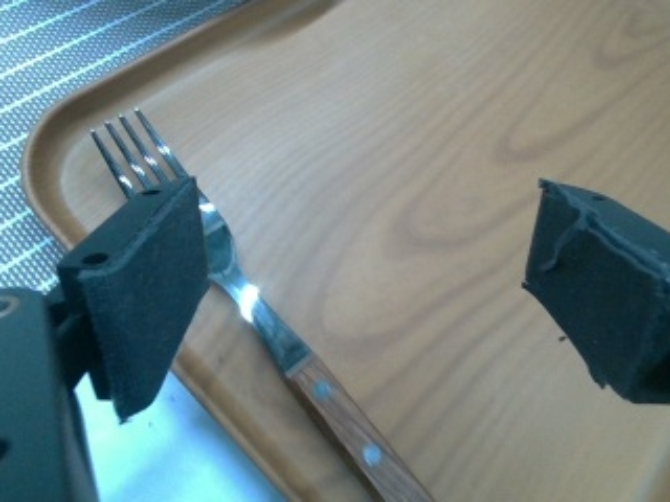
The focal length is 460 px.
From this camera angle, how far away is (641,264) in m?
0.075

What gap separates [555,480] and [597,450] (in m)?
0.024

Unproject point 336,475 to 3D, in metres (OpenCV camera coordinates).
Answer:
(0.000, 0.077, 0.154)

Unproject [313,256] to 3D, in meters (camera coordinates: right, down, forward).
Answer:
(-0.008, 0.002, 0.175)

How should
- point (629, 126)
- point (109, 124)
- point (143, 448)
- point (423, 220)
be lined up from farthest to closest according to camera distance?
point (629, 126) → point (423, 220) → point (109, 124) → point (143, 448)

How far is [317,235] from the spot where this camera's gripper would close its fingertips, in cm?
7.1

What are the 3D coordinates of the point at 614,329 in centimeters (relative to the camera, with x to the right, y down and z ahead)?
(5.1, 1.4, 8.2)

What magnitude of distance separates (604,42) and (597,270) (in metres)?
0.236

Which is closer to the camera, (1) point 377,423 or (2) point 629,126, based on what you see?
(1) point 377,423

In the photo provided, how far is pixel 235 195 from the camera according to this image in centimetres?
17.4

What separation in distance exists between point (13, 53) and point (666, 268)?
0.215m

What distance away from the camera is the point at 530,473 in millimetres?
172

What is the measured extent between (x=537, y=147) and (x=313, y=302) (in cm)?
13.8

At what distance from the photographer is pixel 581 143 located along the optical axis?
0.230 meters

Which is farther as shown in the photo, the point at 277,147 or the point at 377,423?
the point at 277,147

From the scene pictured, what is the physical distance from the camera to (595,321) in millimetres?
87

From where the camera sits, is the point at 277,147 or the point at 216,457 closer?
the point at 216,457

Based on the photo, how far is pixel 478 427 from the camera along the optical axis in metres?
0.172

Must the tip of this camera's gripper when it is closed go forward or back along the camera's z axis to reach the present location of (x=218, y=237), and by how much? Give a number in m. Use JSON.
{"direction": "forward", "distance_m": 0.055}

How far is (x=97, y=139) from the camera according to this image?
0.162 metres

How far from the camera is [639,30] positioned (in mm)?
270

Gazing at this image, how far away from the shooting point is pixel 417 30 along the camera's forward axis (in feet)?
0.731

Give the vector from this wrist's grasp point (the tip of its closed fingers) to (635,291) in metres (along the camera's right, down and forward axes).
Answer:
(0.046, 0.011, -0.031)

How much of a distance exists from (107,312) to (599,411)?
195mm

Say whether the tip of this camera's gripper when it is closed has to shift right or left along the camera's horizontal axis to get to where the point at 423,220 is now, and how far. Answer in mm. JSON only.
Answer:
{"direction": "right", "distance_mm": 32}

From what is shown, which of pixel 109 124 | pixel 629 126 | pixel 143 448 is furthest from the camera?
pixel 629 126

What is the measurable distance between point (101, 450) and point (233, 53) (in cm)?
15.7
